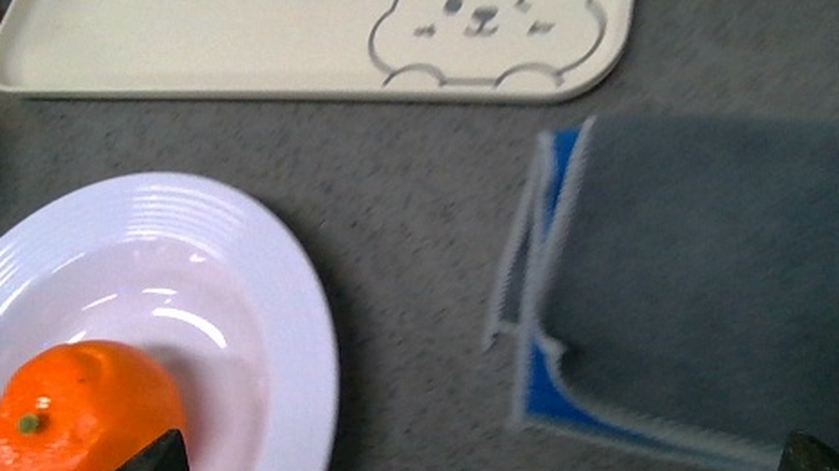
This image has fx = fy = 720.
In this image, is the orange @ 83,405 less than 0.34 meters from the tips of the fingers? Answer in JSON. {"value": true}
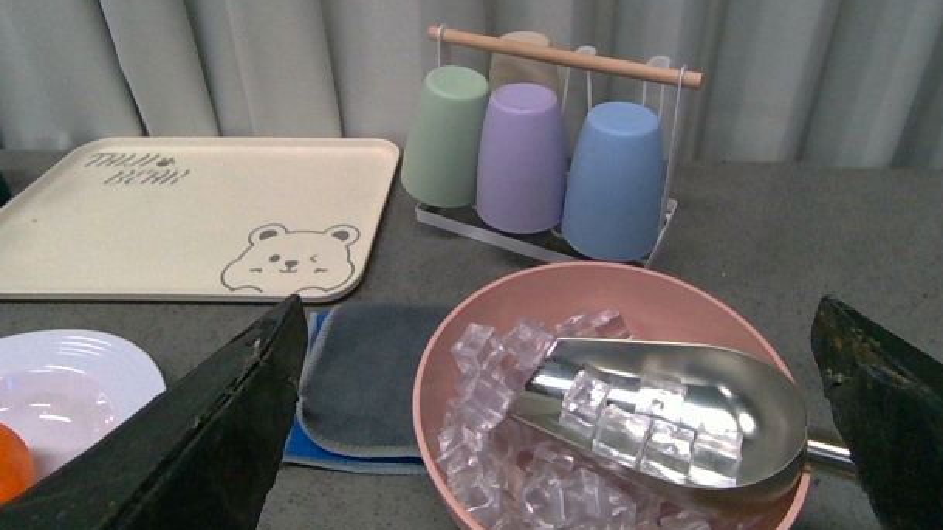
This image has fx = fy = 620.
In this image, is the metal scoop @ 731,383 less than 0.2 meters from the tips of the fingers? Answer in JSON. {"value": false}
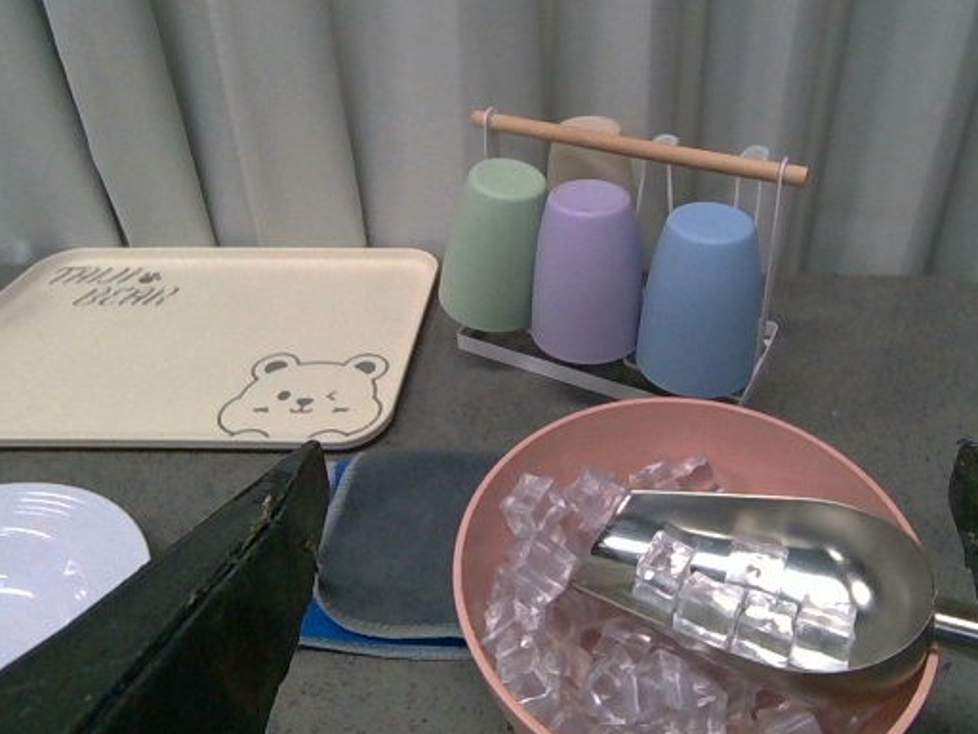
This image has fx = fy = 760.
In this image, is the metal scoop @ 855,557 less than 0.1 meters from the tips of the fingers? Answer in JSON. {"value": false}
